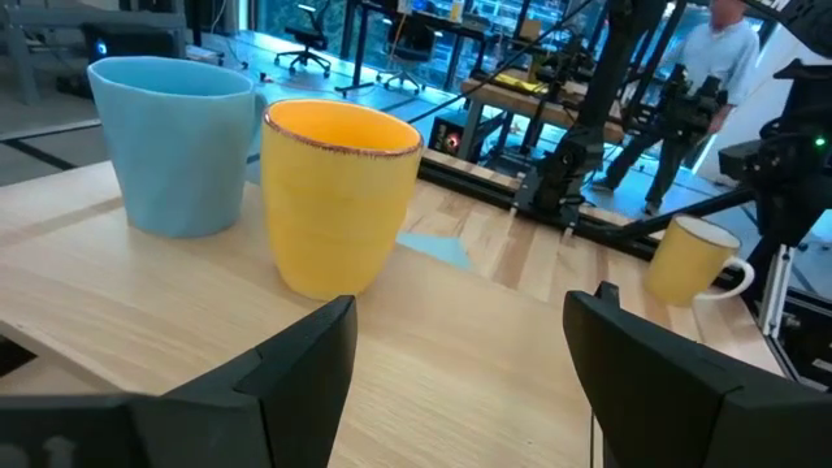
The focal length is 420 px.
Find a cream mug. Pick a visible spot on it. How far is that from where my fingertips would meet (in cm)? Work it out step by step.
Where the fingertips would meet: pixel (459, 311), depth ≈ 11.0 cm
Cream mug: pixel (694, 260), depth ≈ 61.3 cm
Ahead = object depth - fingertip depth = 61.3 - 11.0 = 50.3 cm
Right of the fingertips ≈ 39.3 cm
Down from the fingertips ≈ 1.4 cm
Total distance = sqrt(ahead^2 + right^2 + down^2) = sqrt(50.3^2 + 39.3^2 + 1.4^2) = 63.8 cm
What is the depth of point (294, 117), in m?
0.24
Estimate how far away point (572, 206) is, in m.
0.84
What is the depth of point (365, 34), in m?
4.46
